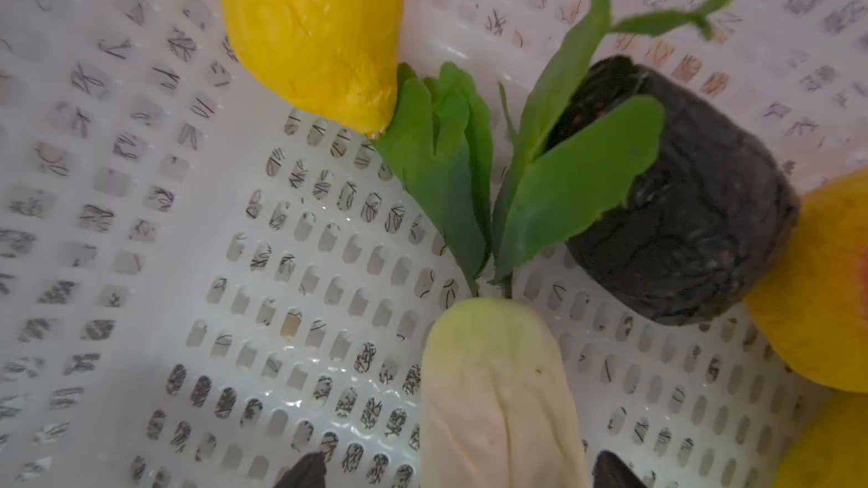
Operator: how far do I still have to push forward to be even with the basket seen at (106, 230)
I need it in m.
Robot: 0.040 m
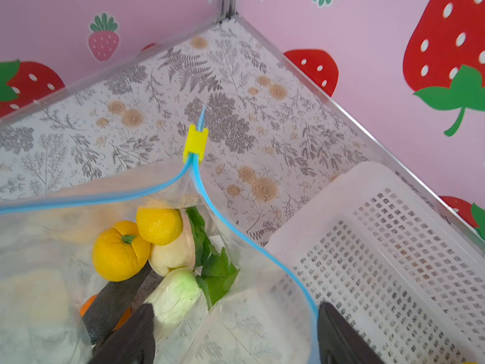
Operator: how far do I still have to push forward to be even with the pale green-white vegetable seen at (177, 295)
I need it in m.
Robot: 0.140 m
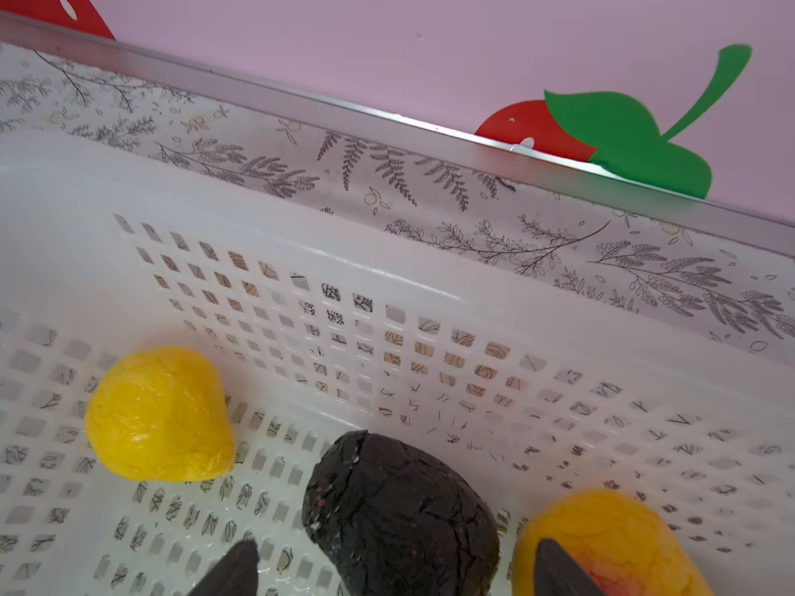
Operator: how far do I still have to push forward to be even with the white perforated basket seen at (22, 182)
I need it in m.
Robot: 0.068 m
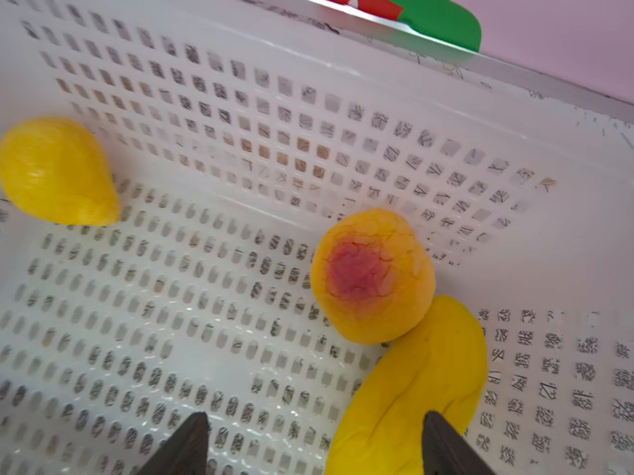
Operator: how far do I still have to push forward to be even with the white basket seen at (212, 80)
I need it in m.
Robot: 0.098 m
